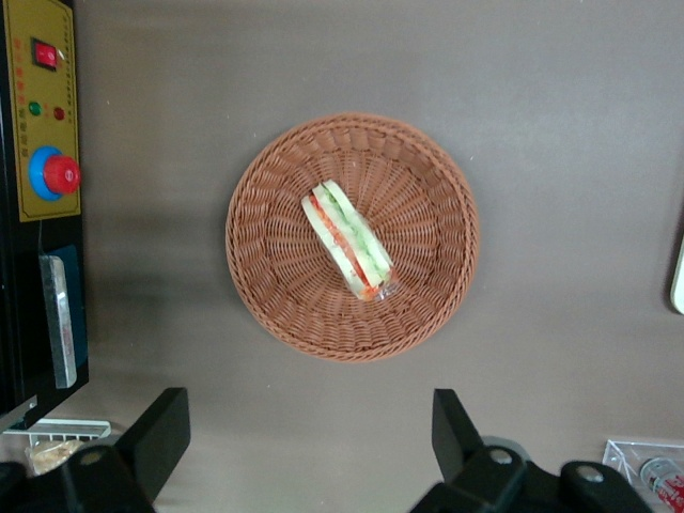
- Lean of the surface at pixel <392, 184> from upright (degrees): 87
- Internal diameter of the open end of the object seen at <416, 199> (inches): 11
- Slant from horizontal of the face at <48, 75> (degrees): 89
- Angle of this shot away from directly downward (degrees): 13
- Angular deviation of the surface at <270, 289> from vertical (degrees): 37
